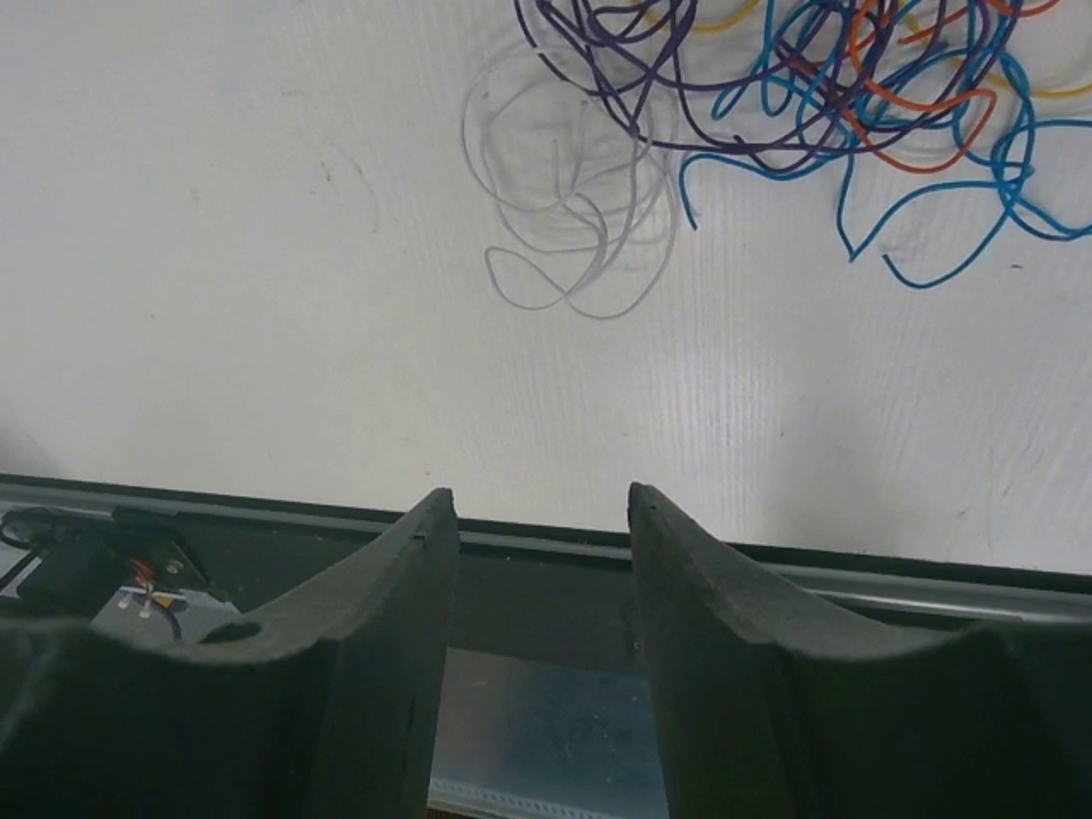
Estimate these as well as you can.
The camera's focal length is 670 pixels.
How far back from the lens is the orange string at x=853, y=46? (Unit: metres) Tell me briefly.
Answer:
In this image, the depth of the orange string at x=853, y=46 is roughly 0.213 m.
